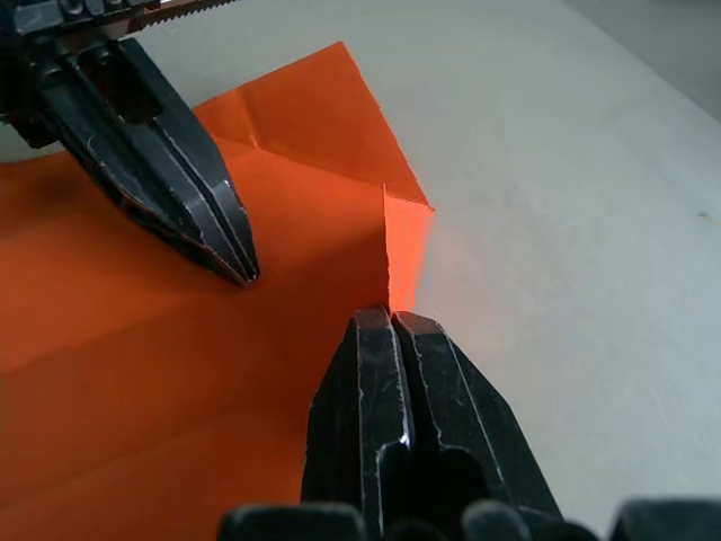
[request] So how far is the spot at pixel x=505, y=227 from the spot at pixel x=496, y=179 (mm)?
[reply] 24
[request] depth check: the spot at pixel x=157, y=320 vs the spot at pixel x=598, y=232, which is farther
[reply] spot at pixel x=598, y=232
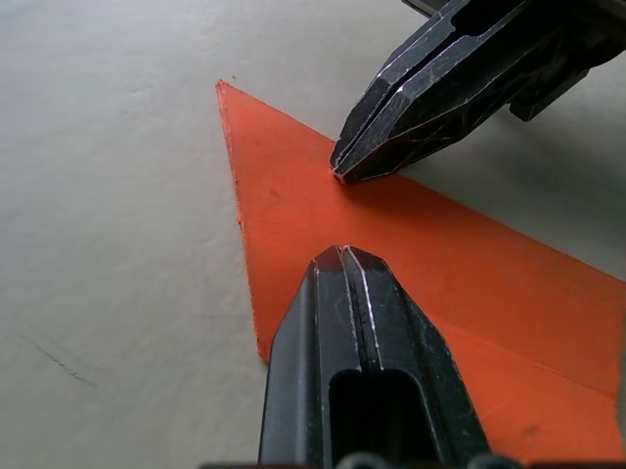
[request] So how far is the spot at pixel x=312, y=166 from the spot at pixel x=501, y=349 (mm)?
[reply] 74
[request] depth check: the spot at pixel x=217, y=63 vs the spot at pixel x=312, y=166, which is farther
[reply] spot at pixel x=217, y=63
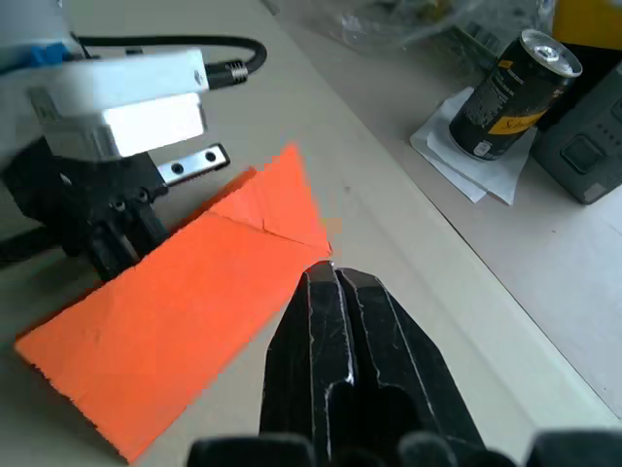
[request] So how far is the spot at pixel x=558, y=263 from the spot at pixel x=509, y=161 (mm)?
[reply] 103
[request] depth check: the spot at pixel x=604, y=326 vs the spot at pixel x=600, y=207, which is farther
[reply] spot at pixel x=600, y=207
